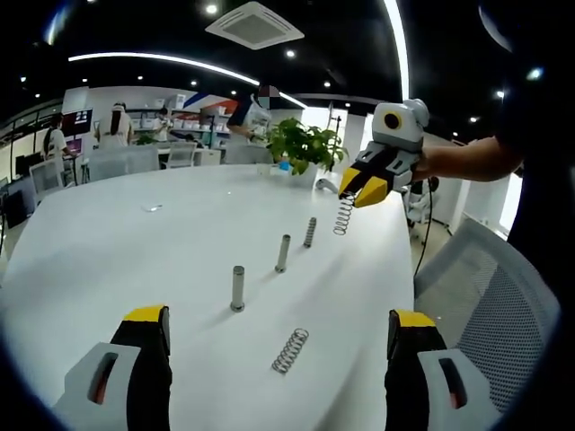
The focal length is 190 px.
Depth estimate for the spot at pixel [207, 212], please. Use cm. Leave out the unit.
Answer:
43.7
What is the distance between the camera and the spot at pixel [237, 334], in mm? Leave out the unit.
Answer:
163
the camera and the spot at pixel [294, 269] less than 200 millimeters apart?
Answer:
No
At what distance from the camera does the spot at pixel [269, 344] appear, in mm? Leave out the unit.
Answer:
158
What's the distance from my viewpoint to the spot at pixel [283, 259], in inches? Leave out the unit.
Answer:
10.7
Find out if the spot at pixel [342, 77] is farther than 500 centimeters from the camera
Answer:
No
